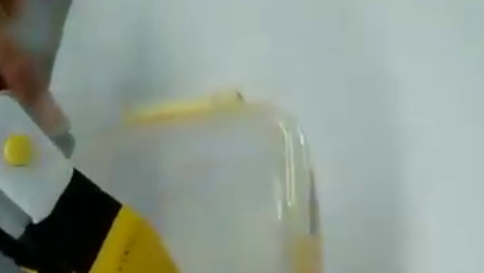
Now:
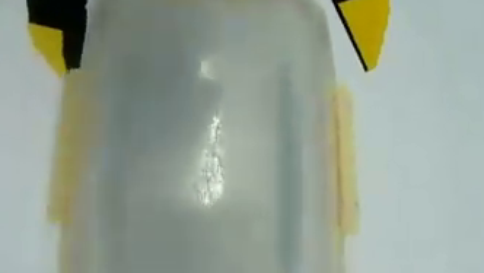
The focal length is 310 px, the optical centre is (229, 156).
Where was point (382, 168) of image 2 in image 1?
[419, 261]
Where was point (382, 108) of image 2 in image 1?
[425, 187]
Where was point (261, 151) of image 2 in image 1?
[281, 255]
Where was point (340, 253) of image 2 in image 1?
out of view
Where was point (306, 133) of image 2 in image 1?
[329, 233]
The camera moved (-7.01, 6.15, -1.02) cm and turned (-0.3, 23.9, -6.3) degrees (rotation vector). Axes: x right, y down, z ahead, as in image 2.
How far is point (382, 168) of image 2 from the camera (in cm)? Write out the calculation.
Match in image 1: (419, 261)
Lens distortion: too large to triangulate
Depth: about 19.3 cm
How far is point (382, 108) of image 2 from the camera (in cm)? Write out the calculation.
Match in image 1: (425, 187)
Lens distortion: too large to triangulate
Depth: about 20.3 cm
